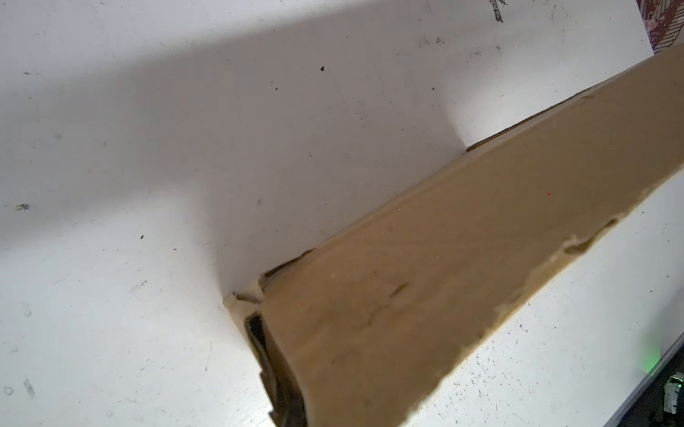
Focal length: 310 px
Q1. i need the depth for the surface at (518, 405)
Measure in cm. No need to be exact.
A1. approximately 34 cm

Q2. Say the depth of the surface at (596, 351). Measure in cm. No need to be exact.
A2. approximately 41 cm

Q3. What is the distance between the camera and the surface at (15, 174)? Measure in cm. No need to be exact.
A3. approximately 18 cm

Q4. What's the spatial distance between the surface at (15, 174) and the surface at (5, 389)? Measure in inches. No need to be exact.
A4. approximately 5 in

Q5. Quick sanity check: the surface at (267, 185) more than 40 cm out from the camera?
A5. no

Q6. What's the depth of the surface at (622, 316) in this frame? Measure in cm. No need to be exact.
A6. approximately 44 cm

